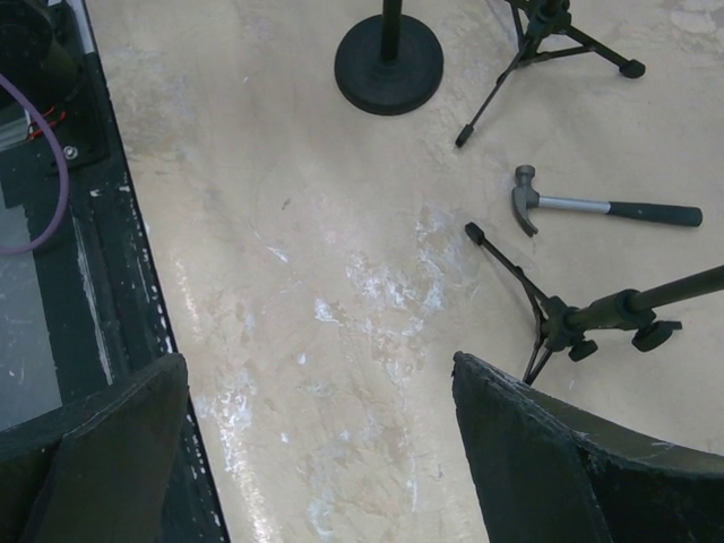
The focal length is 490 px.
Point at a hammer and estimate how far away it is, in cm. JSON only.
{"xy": [678, 215], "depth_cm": 43.5}
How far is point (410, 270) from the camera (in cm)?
45.7
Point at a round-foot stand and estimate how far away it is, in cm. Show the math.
Pixel: (388, 67)
Endpoints: (351, 102), (427, 26)
Span in the image = sqrt((427 - 351)^2 + (102 - 26)^2) = 107 px
True span: about 11.0 cm
Distance = focal length * true span / span in the image = 490 * 11.0 / 107 = 50.4 cm
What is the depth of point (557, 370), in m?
0.428
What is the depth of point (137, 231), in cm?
48.5
